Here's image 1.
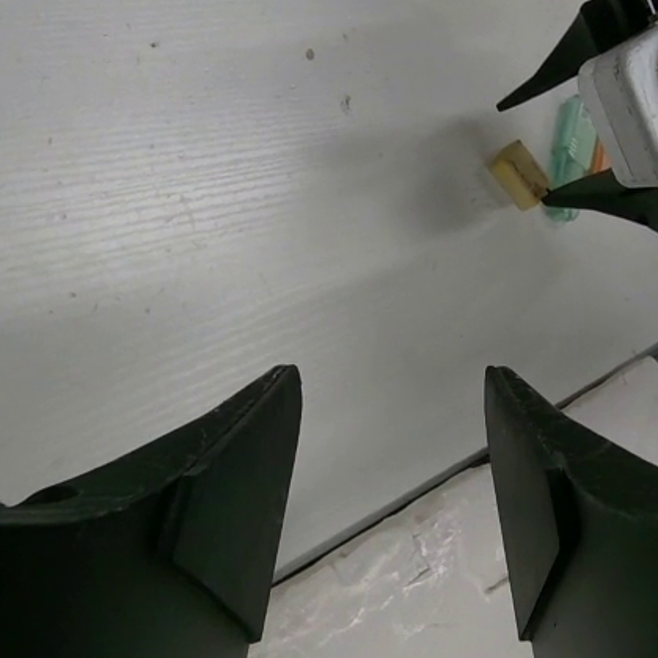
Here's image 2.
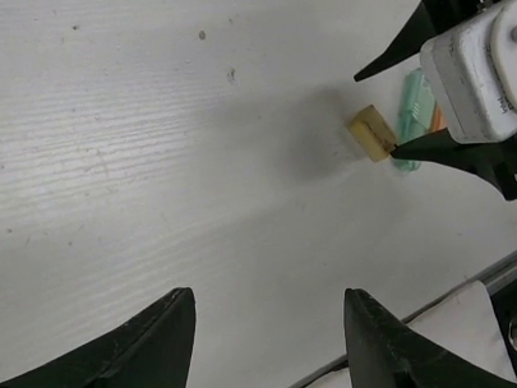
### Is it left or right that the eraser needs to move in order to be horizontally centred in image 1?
left

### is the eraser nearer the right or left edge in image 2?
right

